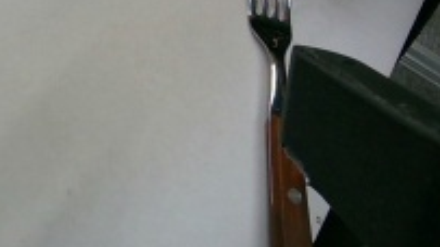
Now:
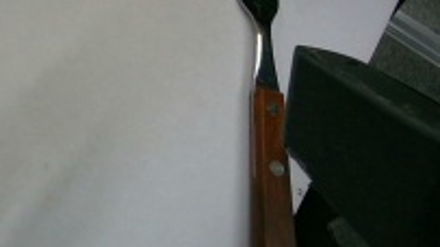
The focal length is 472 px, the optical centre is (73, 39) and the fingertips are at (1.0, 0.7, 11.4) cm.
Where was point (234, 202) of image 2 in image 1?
[253, 230]
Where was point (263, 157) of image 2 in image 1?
[280, 184]
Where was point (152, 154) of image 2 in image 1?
[171, 181]
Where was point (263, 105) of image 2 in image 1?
[279, 133]
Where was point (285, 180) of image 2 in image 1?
[303, 209]
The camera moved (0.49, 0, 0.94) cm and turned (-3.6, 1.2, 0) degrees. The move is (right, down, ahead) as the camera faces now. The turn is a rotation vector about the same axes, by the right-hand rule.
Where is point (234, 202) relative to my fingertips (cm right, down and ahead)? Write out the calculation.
Same point in image 1: (253, 230)
Lens distortion: small
Without the rotation = (253, 230) rotated by (3.6, -1.2, 0) degrees = (238, 195)
Shift in y = 195 - 202 = -7 px, too small to triangulate
Depth ~ 18.9 cm
Right of the camera = (x - centre x) * depth / focal length = (234 - 73) * 18.9 / 472 = 6.4 cm
Down from the camera = (y - centre y) * depth / focal length = (202 - 39) * 18.9 / 472 = 6.5 cm
Offset = (right, down, depth) - fingertips = (6.4, 6.5, 18.9) - (1.0, 0.7, 11.4) = (5.4, 5.8, 7.5) cm
Between the fingers? no
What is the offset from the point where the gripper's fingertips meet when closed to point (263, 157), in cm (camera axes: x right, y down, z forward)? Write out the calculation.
Same point in image 1: (280, 184)
Lens distortion: small
Without the rotation = (280, 184) rotated by (3.6, -1.2, 0) degrees = (265, 151)
Shift in y = 151 - 157 = -6 px, too small to triangulate
Depth ~ 19.2 cm
Right of the camera = (x - centre x) * depth / focal length = (263 - 73) * 19.2 / 472 = 7.7 cm
Down from the camera = (y - centre y) * depth / focal length = (157 - 39) * 19.2 / 472 = 4.8 cm
Offset = (right, down, depth) - fingertips = (7.7, 4.8, 19.2) - (1.0, 0.7, 11.4) = (6.7, 4.1, 7.8) cm
Between the fingers? no
